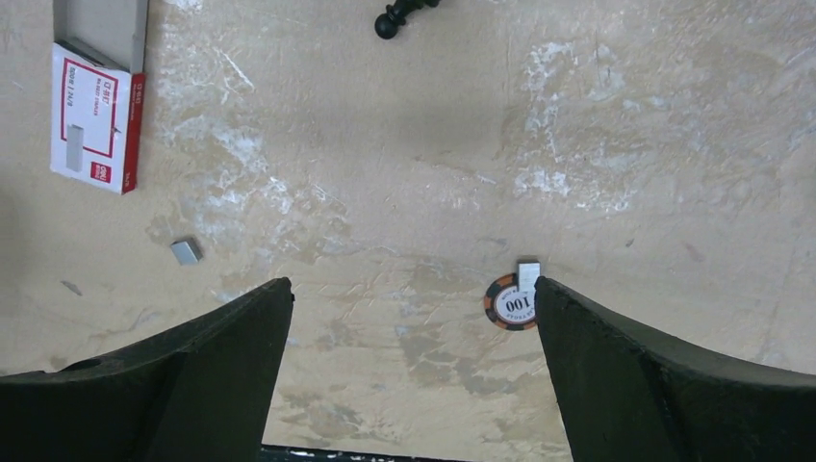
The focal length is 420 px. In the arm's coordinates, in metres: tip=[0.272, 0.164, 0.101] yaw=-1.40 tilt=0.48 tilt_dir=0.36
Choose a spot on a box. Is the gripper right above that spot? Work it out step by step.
Box: pixel (100, 26)
Going straight down, the gripper lands at: (428, 227)
Offset right in the image ≈ -0.160 m
Offset up in the image ≈ 0.103 m
Image right, in the arm's axes = (cos(yaw), sin(yaw)) = (cos(-1.40), sin(-1.40)) = (0.170, -0.985)
Image up, in the arm's axes = (-sin(yaw), cos(yaw)) = (0.985, 0.170)
Move = offset right × image right + offset up × image up = -0.160 × (0.170, -0.985) + 0.103 × (0.985, 0.170) = (0.074, 0.175) m
Target = tip + move = (0.272, 0.164) + (0.074, 0.175) = (0.346, 0.339) m
Length of the move = √(0.074² + 0.175²) = 0.190 m
Lined up (within 0.02 m)? 0.190 ≥ 0.02, so no
